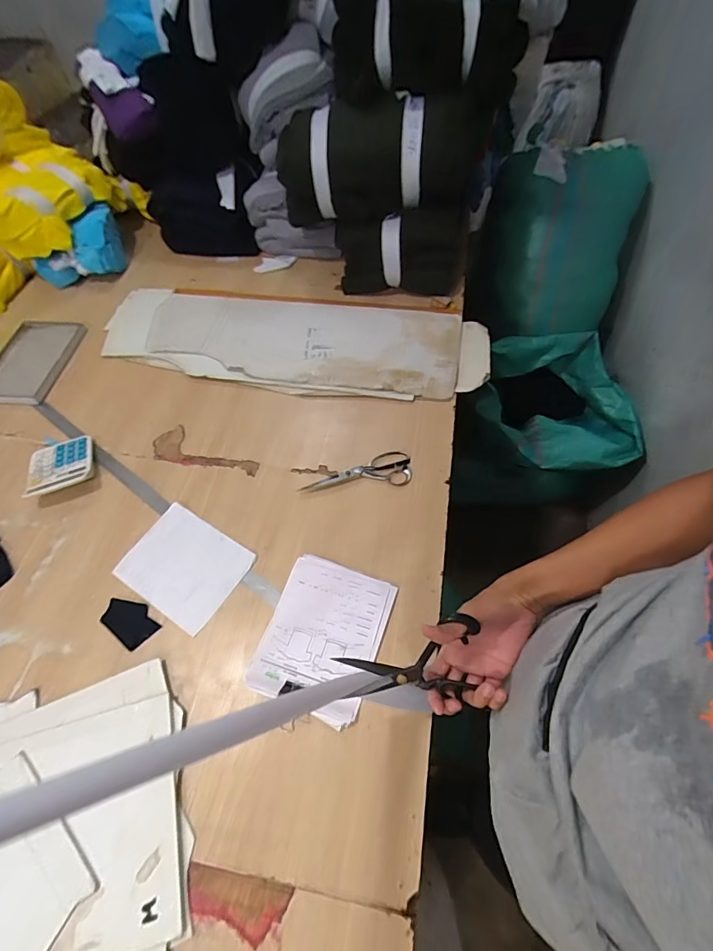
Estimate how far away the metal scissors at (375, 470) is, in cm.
85.8
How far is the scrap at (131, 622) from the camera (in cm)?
72.7
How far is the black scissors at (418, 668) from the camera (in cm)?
50.6
